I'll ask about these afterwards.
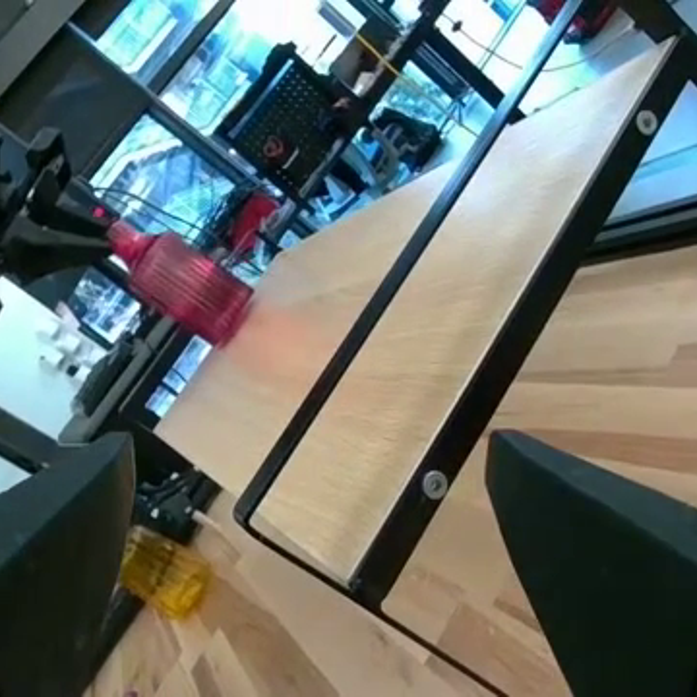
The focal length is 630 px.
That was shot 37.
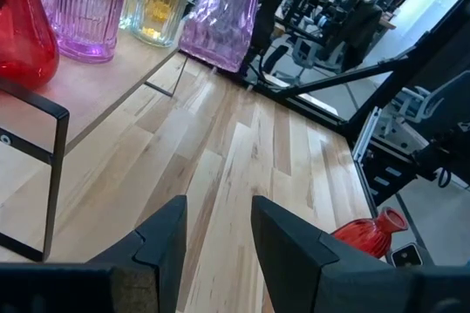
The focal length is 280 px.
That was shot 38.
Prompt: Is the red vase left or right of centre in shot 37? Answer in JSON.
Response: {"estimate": "left"}

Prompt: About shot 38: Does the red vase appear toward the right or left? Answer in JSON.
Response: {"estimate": "left"}

